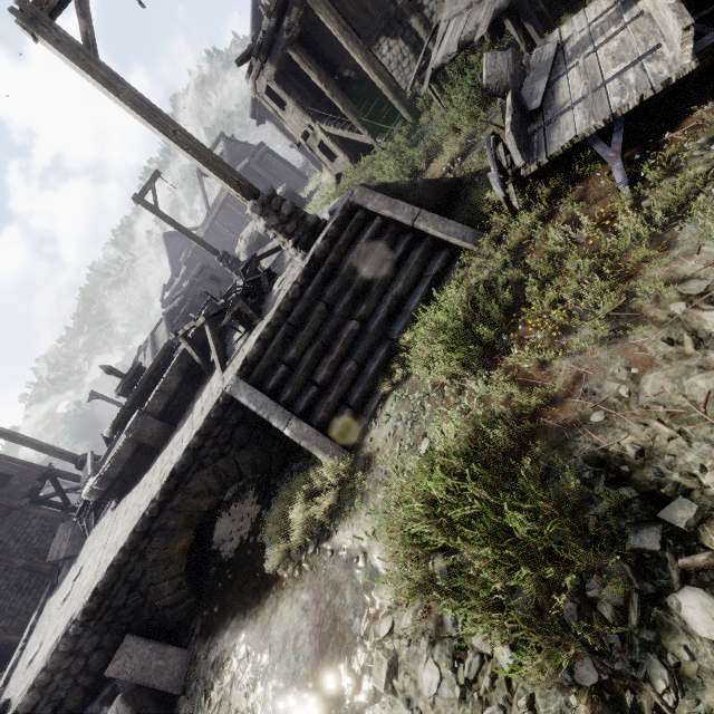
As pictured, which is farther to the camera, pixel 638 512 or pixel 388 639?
pixel 388 639

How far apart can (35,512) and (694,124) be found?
27.4 meters

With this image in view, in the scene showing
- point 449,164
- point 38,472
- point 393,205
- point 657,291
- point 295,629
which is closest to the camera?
point 657,291

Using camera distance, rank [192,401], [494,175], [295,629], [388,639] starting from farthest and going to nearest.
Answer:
1. [192,401]
2. [494,175]
3. [295,629]
4. [388,639]

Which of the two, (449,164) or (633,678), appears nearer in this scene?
(633,678)

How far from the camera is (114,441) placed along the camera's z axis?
1151 cm

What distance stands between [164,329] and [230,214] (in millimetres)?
13453

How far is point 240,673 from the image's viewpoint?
14.1 ft

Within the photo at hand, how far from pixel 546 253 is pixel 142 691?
25.6 feet

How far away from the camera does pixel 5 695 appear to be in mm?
6855

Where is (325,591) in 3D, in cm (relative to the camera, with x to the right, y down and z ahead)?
(-35, 257, 391)

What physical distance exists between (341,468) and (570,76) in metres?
5.59

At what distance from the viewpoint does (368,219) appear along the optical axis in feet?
19.4

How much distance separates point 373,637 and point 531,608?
153 centimetres

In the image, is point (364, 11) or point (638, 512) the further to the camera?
point (364, 11)

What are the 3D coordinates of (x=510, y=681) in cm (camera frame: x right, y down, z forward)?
(97, 205, 226)

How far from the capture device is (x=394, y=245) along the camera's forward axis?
18.9 ft

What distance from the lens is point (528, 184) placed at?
15.6 feet

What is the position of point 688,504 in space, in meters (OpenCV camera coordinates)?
(1.87, 0.83, 2.01)

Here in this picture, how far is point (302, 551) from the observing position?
459 centimetres

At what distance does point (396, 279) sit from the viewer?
218 inches

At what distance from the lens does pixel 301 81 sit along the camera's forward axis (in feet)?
53.1

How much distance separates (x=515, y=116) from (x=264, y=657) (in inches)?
281
